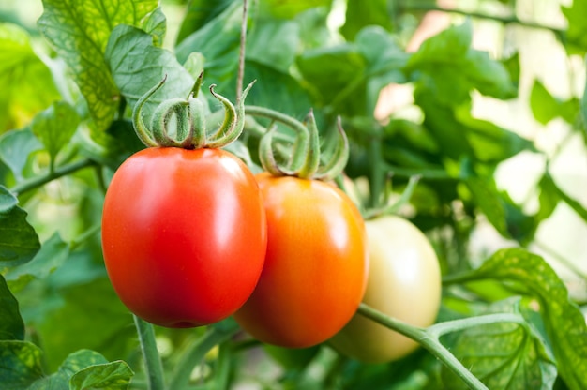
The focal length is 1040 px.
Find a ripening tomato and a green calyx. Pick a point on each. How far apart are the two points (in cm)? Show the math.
Ripening tomato: at (183, 235), depth ≈ 34.9 cm
Green calyx: at (188, 121), depth ≈ 36.2 cm
Difference in the image plane ≈ 3.9 cm
Depth difference = 36.2 − 34.9 = 1.3 cm
Distance = √(difference in the image plane² + depth difference²) = √(3.9² + 1.3²) = 4.1 cm
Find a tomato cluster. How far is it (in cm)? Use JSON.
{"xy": [260, 245], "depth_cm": 36.7}
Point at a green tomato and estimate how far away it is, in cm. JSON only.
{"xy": [394, 291], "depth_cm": 45.9}
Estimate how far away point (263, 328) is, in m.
0.399
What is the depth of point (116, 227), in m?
0.354
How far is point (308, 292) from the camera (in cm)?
38.9
